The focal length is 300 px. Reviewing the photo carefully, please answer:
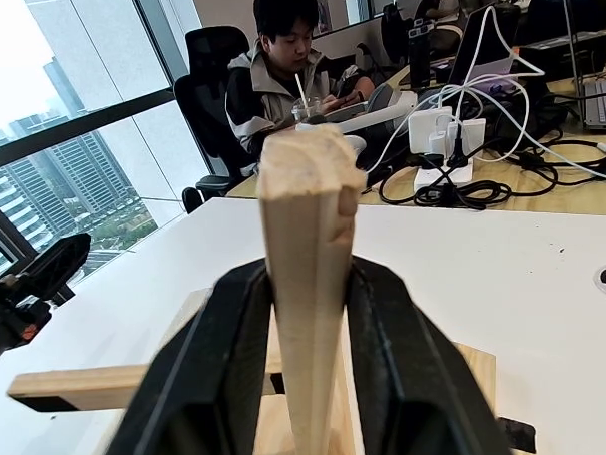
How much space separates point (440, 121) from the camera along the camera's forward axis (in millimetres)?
570

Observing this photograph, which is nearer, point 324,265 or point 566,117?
point 324,265

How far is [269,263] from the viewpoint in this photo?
82mm

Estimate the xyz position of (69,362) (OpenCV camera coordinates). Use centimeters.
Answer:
(-30.7, 17.8, 39.7)

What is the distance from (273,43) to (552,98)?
0.870 metres

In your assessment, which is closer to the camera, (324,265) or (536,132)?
(324,265)

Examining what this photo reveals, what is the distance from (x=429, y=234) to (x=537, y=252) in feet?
0.414

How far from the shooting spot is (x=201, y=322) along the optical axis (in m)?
0.065

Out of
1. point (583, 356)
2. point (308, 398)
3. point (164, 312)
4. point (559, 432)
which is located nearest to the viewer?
point (308, 398)

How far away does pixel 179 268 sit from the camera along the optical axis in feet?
1.730

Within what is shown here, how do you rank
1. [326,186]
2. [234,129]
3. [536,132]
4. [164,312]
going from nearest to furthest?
[326,186] → [164,312] → [536,132] → [234,129]

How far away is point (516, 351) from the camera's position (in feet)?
0.852

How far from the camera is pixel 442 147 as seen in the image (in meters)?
0.562

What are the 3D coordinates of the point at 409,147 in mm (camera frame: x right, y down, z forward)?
(229, -171, 663)

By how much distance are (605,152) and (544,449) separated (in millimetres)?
542

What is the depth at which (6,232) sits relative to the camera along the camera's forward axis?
1.156 metres

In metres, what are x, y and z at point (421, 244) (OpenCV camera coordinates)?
(0.164, 0.023, 0.418)

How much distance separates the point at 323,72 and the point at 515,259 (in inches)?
44.79

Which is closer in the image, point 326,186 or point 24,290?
point 326,186

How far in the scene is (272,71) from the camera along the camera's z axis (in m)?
1.193

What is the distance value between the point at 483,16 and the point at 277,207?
0.958m

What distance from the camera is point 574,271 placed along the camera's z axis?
315mm

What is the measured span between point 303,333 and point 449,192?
461mm
